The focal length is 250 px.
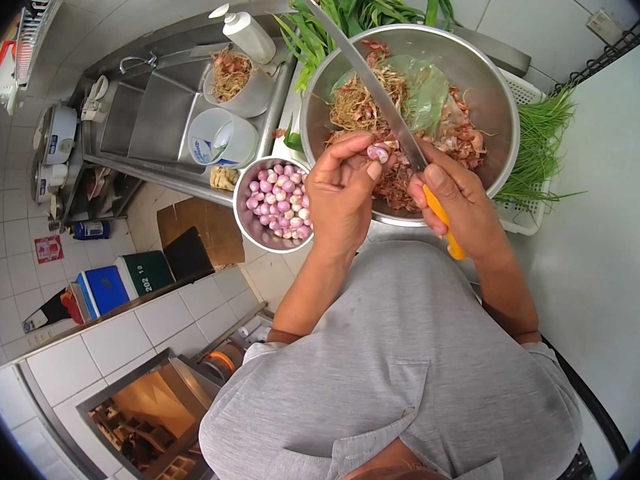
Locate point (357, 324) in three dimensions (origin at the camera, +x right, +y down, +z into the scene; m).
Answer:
(0.045, 0.102, 0.284)

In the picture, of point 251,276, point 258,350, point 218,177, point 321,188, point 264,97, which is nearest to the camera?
point 321,188

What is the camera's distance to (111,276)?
1.361 metres

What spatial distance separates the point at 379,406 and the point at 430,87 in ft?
1.324

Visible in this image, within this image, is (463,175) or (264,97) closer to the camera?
(463,175)

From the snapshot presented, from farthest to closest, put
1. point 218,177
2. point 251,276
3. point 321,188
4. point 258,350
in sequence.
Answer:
1. point 251,276
2. point 218,177
3. point 258,350
4. point 321,188

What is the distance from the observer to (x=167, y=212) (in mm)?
1752

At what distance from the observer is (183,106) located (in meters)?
1.026

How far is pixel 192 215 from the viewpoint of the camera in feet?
5.505

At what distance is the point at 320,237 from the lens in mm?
278

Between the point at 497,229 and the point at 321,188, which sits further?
the point at 321,188

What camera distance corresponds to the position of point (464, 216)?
0.631ft

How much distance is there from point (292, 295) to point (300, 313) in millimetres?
31

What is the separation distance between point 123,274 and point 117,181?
0.806 m

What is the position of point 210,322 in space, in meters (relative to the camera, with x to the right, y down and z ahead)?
(-0.582, 0.444, 1.168)

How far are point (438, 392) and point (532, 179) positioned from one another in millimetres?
510

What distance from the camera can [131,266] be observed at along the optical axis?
143.4cm

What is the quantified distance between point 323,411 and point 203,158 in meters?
0.624

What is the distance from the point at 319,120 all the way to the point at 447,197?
310 mm

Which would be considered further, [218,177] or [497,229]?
[218,177]

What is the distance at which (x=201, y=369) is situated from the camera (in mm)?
879

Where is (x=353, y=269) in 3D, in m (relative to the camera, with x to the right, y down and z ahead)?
(0.056, 0.049, 0.407)

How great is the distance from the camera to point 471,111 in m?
0.345
